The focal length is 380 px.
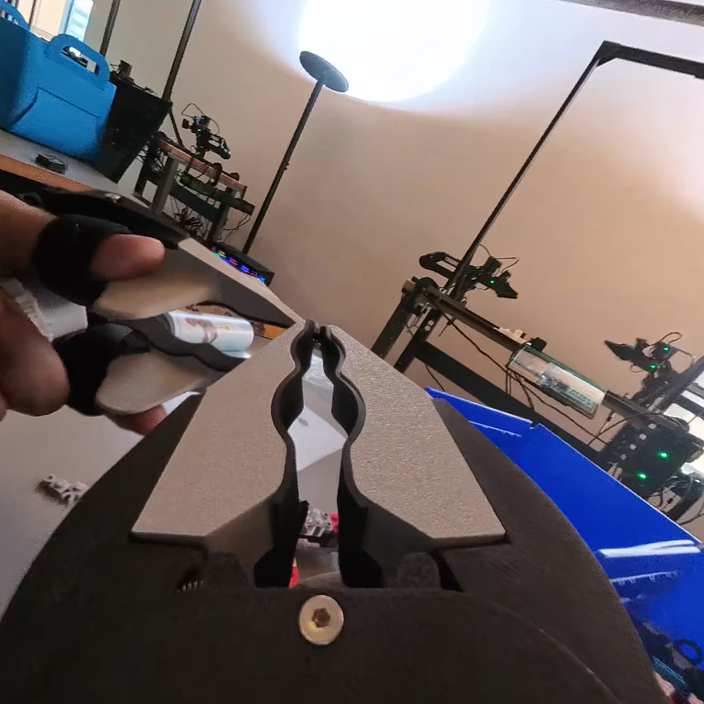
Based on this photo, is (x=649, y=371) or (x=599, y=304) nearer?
(x=649, y=371)

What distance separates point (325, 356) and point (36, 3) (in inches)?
294.58

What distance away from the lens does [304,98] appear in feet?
10.343

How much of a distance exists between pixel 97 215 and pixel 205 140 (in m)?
3.028

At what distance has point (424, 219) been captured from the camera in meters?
2.813

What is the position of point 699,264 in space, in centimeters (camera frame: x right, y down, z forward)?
(185.4, -46.9, 222.9)

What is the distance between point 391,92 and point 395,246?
1.115m

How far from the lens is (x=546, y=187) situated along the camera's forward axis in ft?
8.189

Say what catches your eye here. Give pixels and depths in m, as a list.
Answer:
- white printed cylinder (212,330): 0.429 m
- light blue tote (27,80): 0.992 m

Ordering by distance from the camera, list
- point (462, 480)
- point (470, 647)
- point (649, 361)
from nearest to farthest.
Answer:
point (470, 647) < point (462, 480) < point (649, 361)

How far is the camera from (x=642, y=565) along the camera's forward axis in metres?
0.316

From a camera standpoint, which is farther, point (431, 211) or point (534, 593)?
point (431, 211)

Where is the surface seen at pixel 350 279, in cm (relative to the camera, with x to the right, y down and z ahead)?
(-3.6, -58.2, 304.9)

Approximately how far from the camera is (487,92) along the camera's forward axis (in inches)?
102.94

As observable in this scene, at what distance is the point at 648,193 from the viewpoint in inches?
90.60

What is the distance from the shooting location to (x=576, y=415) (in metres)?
2.267

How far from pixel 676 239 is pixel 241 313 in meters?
2.834

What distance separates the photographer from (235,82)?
3.409 m
